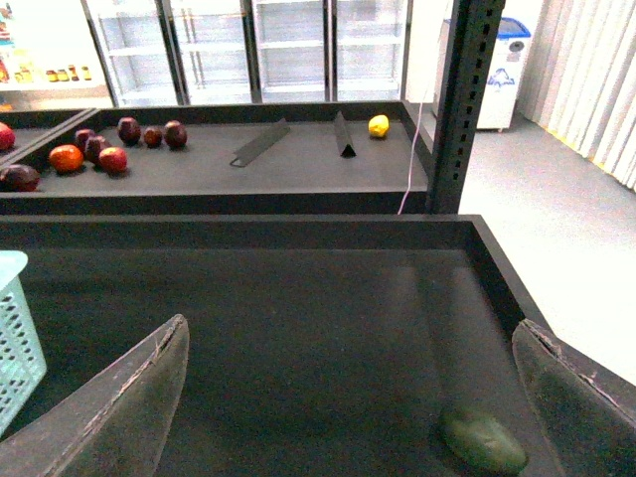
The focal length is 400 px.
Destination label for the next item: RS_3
**Which is at a greater distance from the camera, pixel x=140, y=387 or pixel x=456, y=364?**
pixel x=456, y=364

**How much distance separates the camera from the dark tabletop at x=297, y=319? (Unit: inches) Just the number.**
26

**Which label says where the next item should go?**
It's RS_3.

**What's the camera's distance to the green fruit at x=483, y=441? (Unit: inches) Just the number.**
17

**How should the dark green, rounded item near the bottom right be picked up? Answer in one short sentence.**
Grip it gently around its middle so it doesn't get bruised or roll away.

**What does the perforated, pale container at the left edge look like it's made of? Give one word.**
Plastic

**What's the distance to pixel x=94, y=156 from the camera position? (Unit: inches) Just the number.**
47

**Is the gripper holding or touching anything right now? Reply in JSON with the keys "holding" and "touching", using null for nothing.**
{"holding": null, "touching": null}

